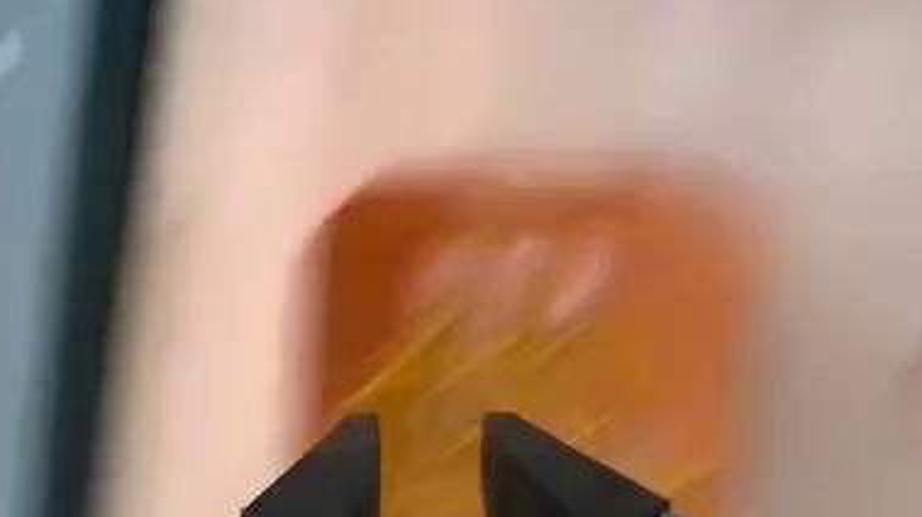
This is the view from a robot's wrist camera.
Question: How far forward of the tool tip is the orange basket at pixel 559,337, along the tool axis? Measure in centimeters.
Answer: 11.7 centimeters

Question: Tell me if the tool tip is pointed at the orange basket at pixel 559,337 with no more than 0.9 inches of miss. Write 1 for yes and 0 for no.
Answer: 0

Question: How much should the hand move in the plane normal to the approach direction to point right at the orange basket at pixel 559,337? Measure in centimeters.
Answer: 4.5 centimeters to the right, 2.7 centimeters down

